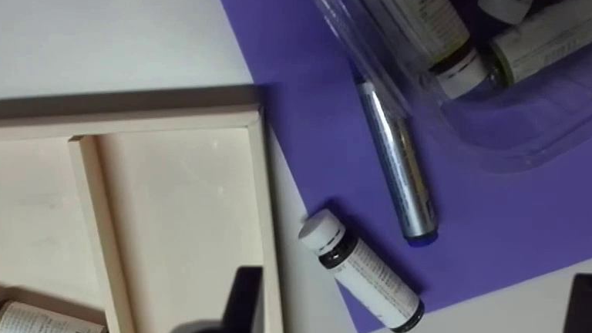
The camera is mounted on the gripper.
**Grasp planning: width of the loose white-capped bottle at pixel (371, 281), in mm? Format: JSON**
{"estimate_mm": 24}

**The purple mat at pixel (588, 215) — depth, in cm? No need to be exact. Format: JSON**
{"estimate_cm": 31}

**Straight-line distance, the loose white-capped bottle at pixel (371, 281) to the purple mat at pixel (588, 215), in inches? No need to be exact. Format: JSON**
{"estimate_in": 5}

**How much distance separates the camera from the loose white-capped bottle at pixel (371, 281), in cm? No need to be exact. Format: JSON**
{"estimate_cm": 29}

